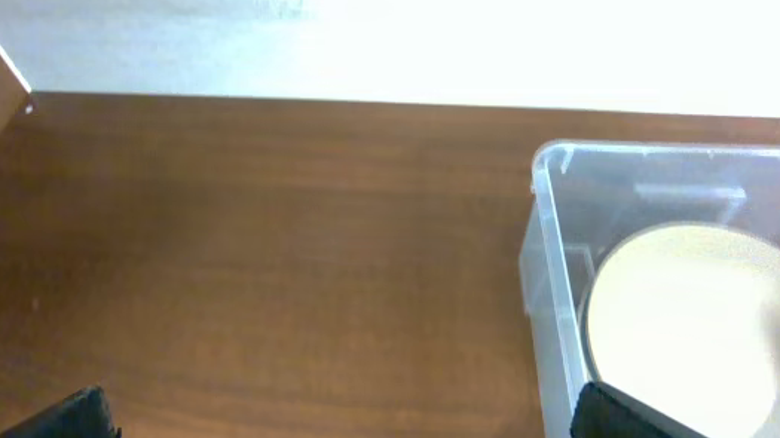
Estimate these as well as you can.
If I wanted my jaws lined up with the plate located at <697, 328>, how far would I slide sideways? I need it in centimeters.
Right 29.8 centimeters

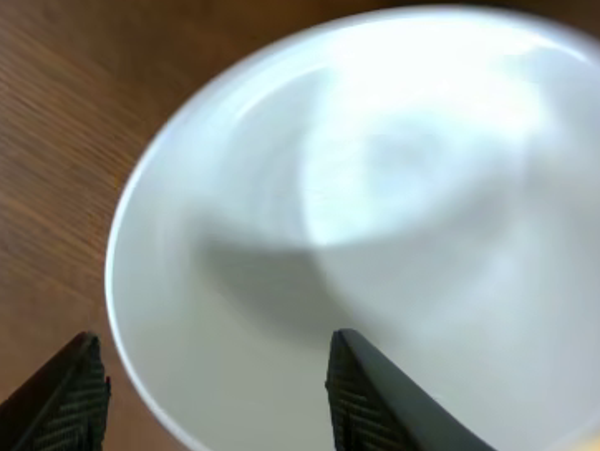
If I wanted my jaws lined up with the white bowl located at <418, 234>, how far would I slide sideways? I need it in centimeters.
Right 5.7 centimeters

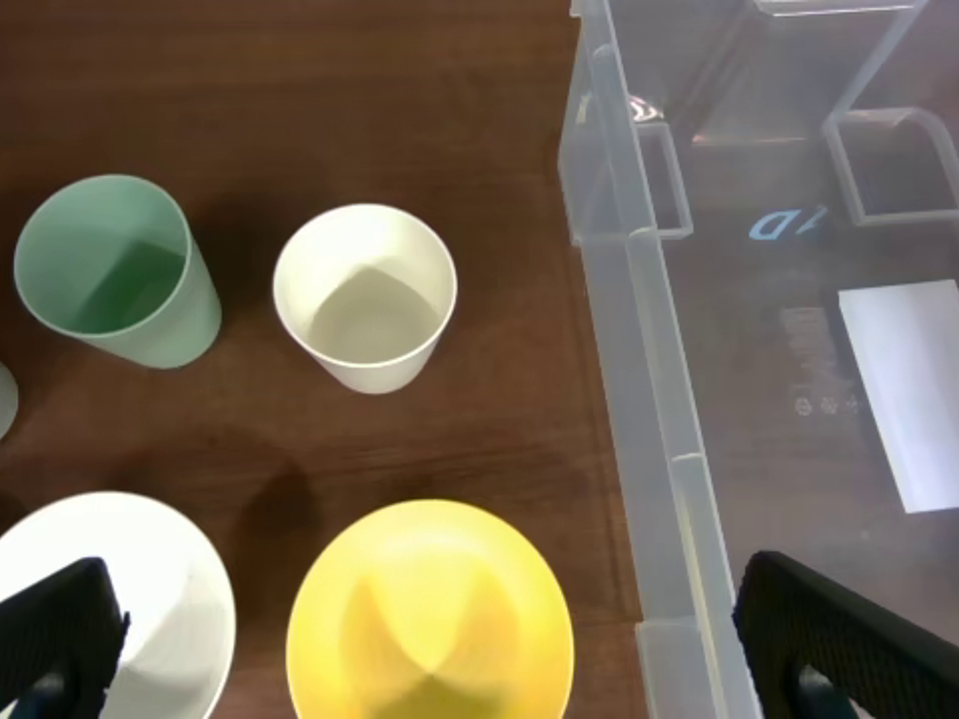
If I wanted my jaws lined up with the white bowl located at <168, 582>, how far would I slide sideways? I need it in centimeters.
Left 12.7 centimeters

